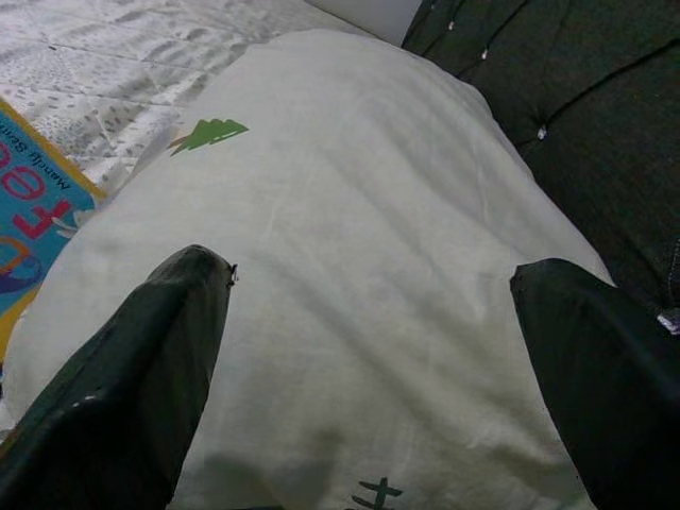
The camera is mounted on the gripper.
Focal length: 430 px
**Is the pillow at [351, 213] at less than 13 cm from the camera? (yes/no)**
no

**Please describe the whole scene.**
A large white pillow with a few small printed designs fills most of the view, with two dark gripper fingers reaching over it from the bottom corners. A colourful book or printed cover is partly visible at the left edge. Behind the pillow are a pale patterned bedspread and a dark grey tufted surface with shiny buttons.

**Which is nearer to us in this shot, the spot at pixel [89, 103] or the spot at pixel [219, 183]?**
the spot at pixel [219, 183]

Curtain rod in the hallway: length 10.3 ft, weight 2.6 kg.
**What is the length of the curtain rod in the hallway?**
10.3 ft

**Estimate the depth separation of the spot at pixel [587, 18] relative to the spot at pixel [299, 193]. (Unit: centimeters)**
roughly 23.6 cm

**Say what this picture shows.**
A gripper's two dark fingers are held over a white pillow that rests on a patterned bedspread beside a dark padded surface.

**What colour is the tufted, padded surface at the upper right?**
Dark grey

